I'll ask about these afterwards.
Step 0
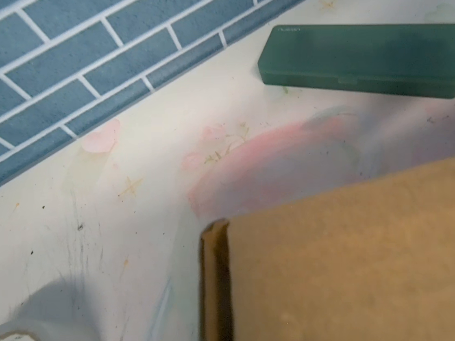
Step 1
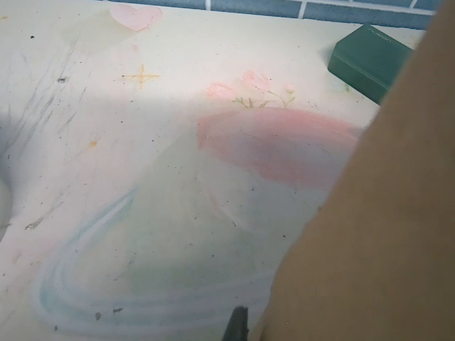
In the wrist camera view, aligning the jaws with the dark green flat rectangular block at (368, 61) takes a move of 11.1 cm to the right and 4.8 cm up.
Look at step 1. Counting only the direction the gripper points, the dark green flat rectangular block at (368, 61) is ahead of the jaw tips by 21.2 cm.
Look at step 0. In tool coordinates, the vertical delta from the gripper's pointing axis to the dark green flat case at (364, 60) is 4.8 cm up.
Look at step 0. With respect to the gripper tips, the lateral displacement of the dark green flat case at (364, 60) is 10.9 cm to the right.
